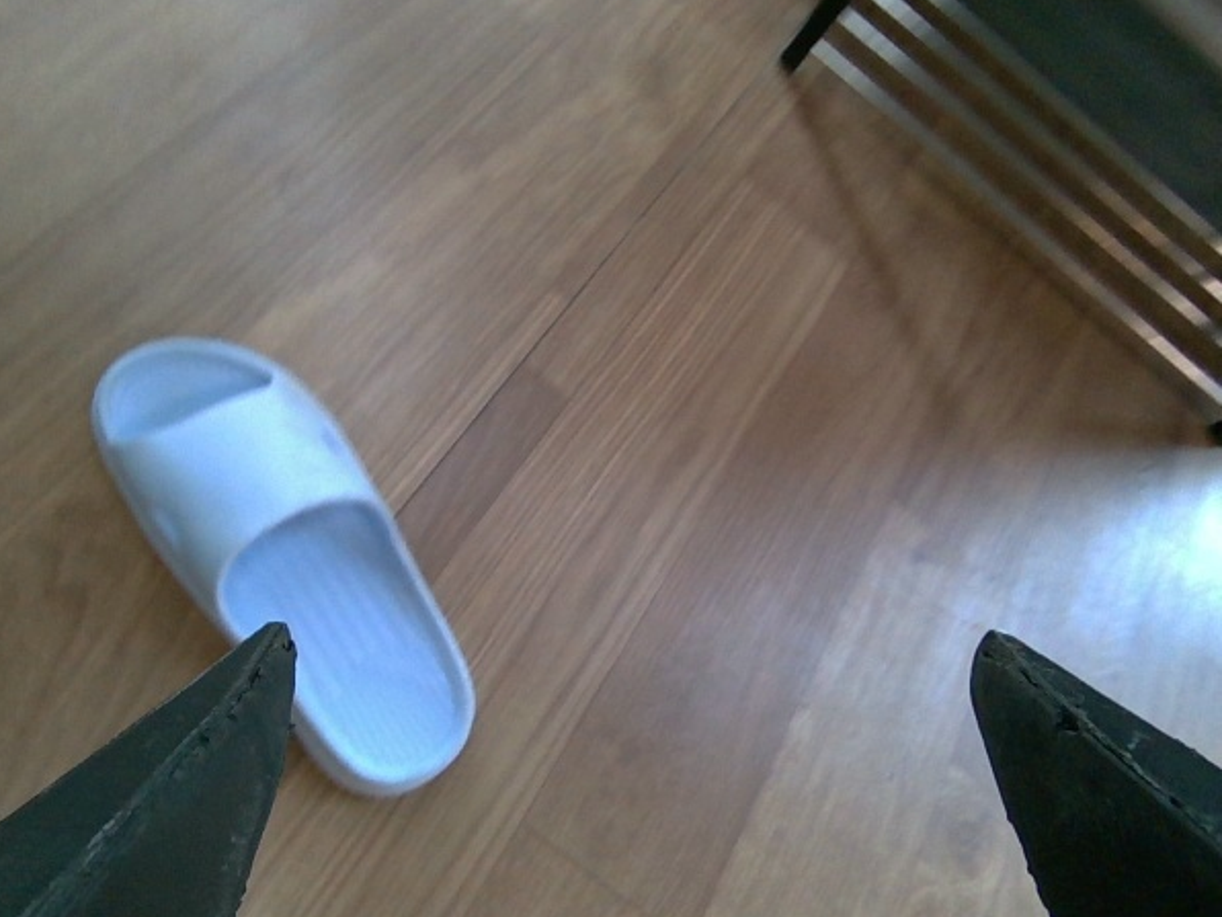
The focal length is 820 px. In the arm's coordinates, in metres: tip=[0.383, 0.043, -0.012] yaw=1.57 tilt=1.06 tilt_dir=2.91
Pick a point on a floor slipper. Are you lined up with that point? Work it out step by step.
Floor slipper: at (290, 550)
Spot straight below the gripper: (306, 829)
Offset right in the picture ≈ -0.029 m
Offset up in the picture ≈ 0.119 m
Picture right, in the arm's axes = (cos(yaw), sin(yaw)) = (cos(1.57), sin(1.57)) = (0.001, 1.000)
Picture up, in the arm's axes = (-sin(yaw), cos(yaw)) = (-1.000, 0.001)
Move = offset right × picture right + offset up × picture up = -0.029 × (0.001, 1.000) + 0.119 × (-1.000, 0.001) = (-0.119, -0.029) m
New position = tip + move = (0.383, 0.043) + (-0.119, -0.029) = (0.264, 0.014) m
Distance to move = √((-0.119)² + (-0.029)²) = 0.122 m
Lined up (within 0.02 m)? 0.122 ≥ 0.02, so no
